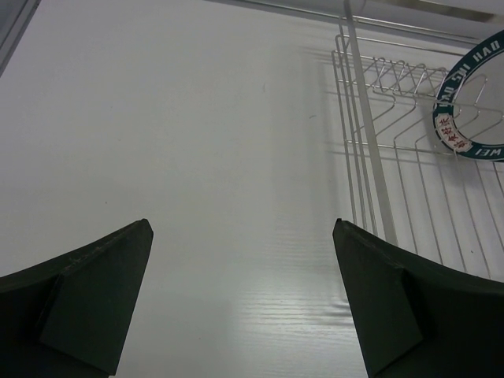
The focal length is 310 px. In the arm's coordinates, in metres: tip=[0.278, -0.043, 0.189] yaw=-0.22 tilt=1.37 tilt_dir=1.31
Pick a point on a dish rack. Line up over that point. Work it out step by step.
Dish rack: at (429, 200)
Going straight down, the gripper lands at: (215, 295)
Offset right in the picture ≈ 0.278 m
Offset up in the picture ≈ 0.125 m
Picture right, in the arm's axes = (cos(yaw), sin(yaw)) = (cos(-0.22), sin(-0.22)) = (0.976, -0.218)
Picture up, in the arm's axes = (-sin(yaw), cos(yaw)) = (0.218, 0.976)
Move = offset right × picture right + offset up × picture up = 0.278 × (0.976, -0.218) + 0.125 × (0.218, 0.976) = (0.299, 0.061) m
New position = tip + move = (0.278, -0.043) + (0.299, 0.061) = (0.577, 0.018) m
Length of the move = √(0.299² + 0.061²) = 0.305 m
Lined up before the move (within 0.02 m)? 0.305 ≥ 0.02, so no
